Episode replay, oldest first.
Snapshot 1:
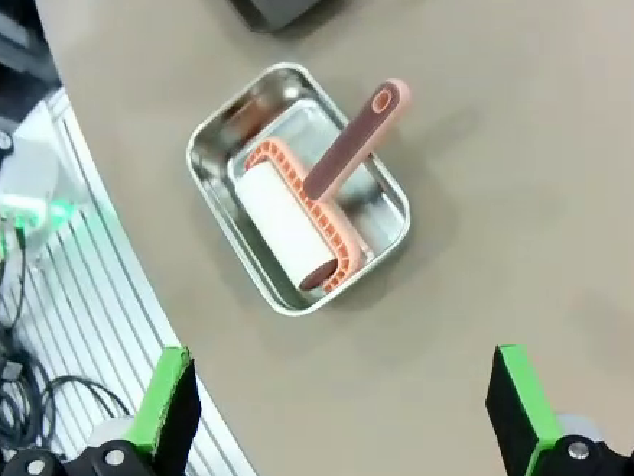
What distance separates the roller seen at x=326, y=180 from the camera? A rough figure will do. approximately 38 cm
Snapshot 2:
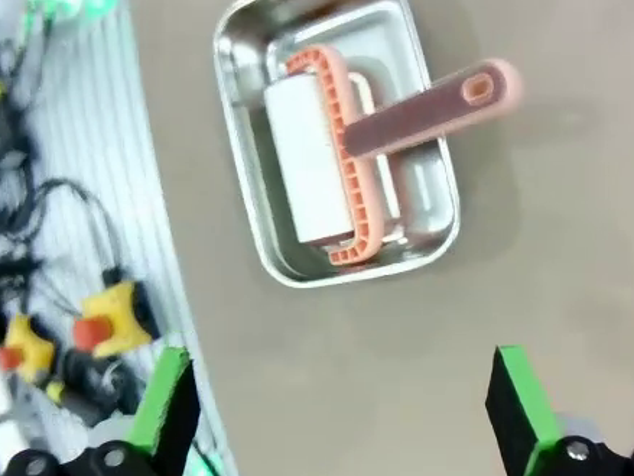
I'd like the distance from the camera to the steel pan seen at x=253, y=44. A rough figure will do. approximately 34 cm
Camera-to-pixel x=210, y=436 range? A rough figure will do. approximately 63 cm
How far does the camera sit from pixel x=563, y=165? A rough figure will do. approximately 29 cm
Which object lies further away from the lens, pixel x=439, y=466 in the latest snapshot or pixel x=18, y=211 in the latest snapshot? pixel x=18, y=211 in the latest snapshot
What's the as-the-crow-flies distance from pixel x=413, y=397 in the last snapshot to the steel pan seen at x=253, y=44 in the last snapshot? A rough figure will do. approximately 27 cm
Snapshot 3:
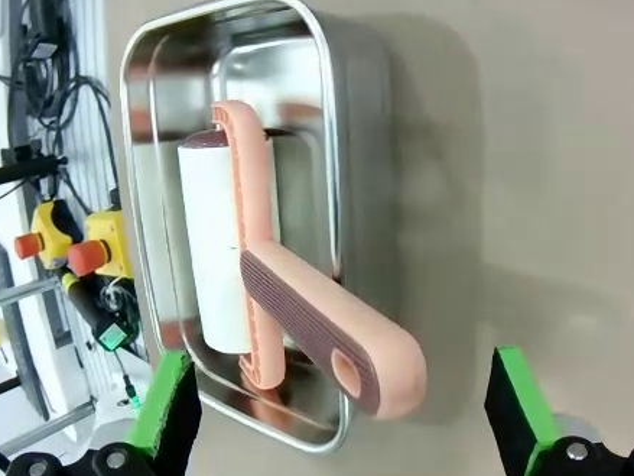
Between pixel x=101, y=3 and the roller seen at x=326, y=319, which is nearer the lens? the roller seen at x=326, y=319
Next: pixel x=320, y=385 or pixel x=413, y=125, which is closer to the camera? pixel x=413, y=125
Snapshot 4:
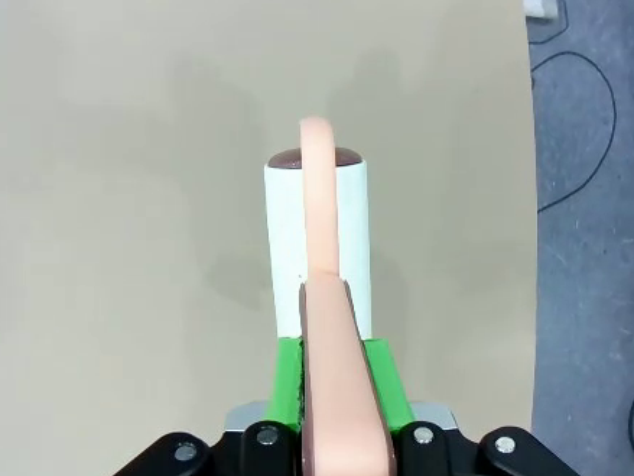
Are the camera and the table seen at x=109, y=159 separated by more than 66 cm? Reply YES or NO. NO
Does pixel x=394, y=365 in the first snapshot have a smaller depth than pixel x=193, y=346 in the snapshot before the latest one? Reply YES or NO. NO
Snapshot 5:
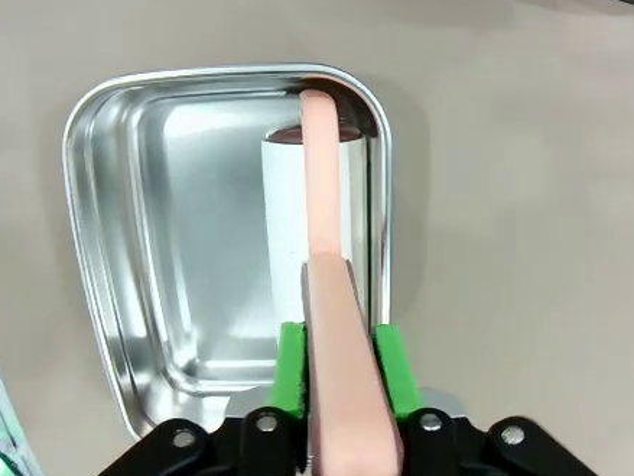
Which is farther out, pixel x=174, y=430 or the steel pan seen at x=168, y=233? the steel pan seen at x=168, y=233
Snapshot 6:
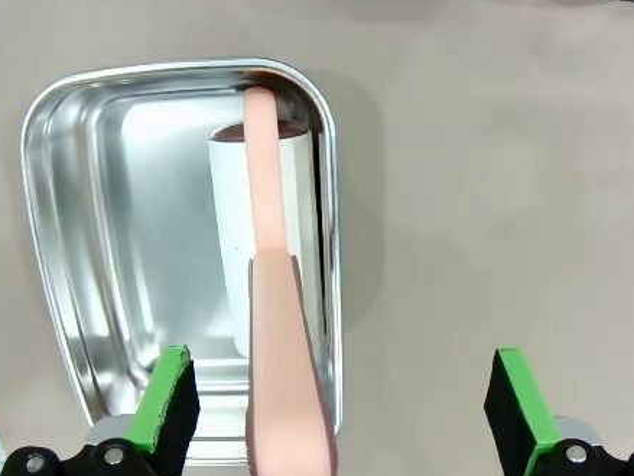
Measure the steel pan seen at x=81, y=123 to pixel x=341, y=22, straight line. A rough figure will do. approximately 13 cm
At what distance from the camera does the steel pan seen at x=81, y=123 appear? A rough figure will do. approximately 23 cm
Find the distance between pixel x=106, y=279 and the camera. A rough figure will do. approximately 26 cm
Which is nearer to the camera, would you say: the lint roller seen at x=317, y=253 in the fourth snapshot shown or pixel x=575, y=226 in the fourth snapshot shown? the lint roller seen at x=317, y=253 in the fourth snapshot shown
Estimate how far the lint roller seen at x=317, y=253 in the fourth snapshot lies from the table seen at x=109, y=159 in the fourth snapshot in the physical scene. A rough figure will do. approximately 21 cm
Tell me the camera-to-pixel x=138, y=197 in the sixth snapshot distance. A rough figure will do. approximately 25 cm
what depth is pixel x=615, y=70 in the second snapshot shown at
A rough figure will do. approximately 27 cm
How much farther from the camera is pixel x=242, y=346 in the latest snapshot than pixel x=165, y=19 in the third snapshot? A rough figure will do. 4 cm
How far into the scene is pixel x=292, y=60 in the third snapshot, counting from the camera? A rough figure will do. approximately 24 cm
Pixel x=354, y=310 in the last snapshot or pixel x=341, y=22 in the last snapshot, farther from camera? pixel x=354, y=310 in the last snapshot
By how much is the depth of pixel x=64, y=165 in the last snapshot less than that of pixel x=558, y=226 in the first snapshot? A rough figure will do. 14 cm
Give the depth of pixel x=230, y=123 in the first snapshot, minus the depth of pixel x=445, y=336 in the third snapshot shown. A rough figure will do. 22 cm
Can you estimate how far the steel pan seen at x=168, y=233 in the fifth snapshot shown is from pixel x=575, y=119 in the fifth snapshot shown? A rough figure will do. approximately 22 cm
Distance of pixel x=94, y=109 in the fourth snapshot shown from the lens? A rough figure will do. approximately 32 cm
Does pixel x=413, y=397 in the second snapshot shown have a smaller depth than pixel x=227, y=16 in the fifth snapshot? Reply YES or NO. NO
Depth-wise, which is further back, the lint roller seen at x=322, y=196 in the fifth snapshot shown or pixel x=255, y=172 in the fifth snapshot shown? pixel x=255, y=172 in the fifth snapshot shown
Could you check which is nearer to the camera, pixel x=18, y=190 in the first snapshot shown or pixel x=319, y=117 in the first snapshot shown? pixel x=319, y=117 in the first snapshot shown
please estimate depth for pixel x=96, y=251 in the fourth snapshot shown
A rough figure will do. approximately 33 cm
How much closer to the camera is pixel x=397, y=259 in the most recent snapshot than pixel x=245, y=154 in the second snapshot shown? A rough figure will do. 5 cm
